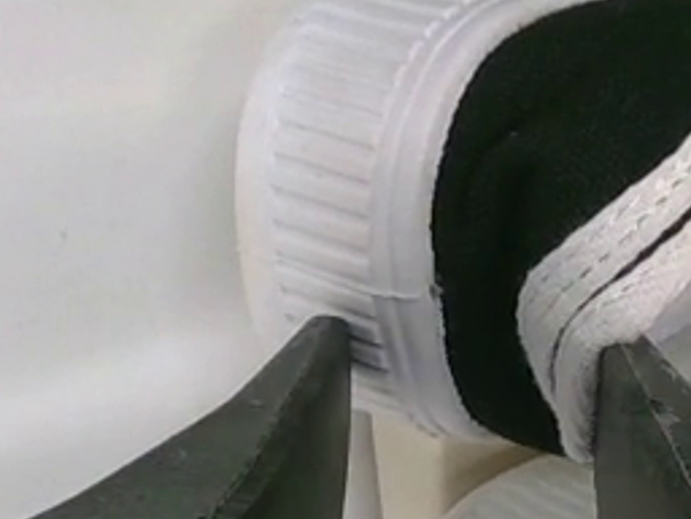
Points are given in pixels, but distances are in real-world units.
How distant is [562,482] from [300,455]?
0.114 metres

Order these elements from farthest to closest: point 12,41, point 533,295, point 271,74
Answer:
point 12,41, point 271,74, point 533,295

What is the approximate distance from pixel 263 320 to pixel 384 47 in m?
0.044

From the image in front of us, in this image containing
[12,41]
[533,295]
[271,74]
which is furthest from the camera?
[12,41]

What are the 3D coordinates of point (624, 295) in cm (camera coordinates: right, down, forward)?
(3.3, 0.4, 12.2)

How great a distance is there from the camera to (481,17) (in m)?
0.134

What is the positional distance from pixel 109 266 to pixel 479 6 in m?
0.090

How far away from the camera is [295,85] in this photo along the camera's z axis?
14.5cm

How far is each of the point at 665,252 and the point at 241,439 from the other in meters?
0.054

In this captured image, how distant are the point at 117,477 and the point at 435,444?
12.0 cm

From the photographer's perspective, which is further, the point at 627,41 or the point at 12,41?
the point at 12,41

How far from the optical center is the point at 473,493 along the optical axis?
20.4 cm

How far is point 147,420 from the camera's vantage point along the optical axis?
204 mm

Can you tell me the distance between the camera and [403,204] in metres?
0.133

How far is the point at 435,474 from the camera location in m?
0.209

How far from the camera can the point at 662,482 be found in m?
0.087

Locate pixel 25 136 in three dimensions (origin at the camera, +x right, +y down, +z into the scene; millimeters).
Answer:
(-53, -21, 184)

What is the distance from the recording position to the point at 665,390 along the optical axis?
108mm

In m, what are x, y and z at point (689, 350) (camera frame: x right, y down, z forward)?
(0.054, 0.014, 0.161)

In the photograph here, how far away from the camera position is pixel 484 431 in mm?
146

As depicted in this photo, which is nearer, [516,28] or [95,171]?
[516,28]

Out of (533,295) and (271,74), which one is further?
(271,74)
